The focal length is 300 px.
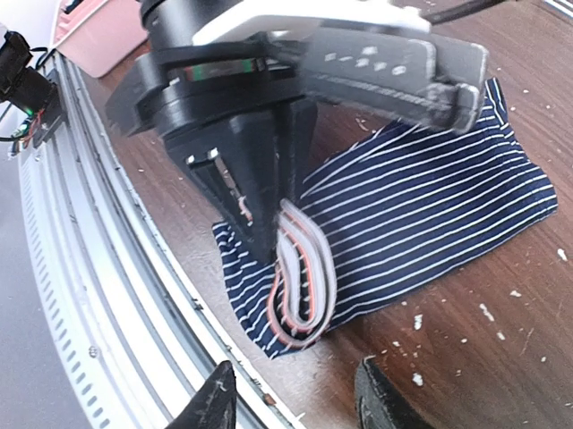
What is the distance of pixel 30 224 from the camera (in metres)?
0.27

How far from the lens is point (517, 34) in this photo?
0.619ft

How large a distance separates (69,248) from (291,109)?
0.25m

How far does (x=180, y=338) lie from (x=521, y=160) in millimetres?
253

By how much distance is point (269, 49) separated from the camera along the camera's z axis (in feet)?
0.37

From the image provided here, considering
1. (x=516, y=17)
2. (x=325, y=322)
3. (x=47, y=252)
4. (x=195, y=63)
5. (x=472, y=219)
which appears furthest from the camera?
(x=47, y=252)

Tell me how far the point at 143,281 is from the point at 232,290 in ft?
0.25

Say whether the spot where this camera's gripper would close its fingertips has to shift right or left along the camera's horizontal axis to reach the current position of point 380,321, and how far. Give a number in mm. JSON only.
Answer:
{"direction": "right", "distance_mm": 47}

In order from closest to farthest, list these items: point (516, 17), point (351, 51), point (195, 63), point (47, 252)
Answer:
point (351, 51) < point (195, 63) < point (516, 17) < point (47, 252)

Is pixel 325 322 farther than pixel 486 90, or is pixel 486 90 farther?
pixel 486 90

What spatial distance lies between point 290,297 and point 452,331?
0.09m

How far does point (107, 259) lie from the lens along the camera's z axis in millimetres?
218

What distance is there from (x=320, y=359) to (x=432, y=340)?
64mm

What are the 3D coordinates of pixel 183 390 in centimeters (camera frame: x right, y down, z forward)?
(-7.1, 11.7, 16.8)

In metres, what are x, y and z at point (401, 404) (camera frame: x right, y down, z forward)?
(0.028, 0.049, 0.063)

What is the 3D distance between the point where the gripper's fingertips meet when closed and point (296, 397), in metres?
0.08

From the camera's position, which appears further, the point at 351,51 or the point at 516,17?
the point at 516,17

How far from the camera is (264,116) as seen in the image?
0.12 metres

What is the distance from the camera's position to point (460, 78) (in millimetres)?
59

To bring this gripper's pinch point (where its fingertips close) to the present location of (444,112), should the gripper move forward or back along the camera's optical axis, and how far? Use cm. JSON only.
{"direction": "back", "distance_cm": 2.9}

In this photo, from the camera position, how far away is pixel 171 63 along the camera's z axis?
0.282ft

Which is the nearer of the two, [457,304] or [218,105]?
[218,105]

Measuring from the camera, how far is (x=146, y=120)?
0.341 ft

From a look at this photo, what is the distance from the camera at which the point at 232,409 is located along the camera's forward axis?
84 millimetres

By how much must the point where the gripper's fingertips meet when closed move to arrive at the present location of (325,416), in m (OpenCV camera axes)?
(0.018, 0.060, 0.052)

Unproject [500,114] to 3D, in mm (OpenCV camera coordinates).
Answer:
(141, -66, 164)

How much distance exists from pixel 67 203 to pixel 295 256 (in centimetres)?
26.0
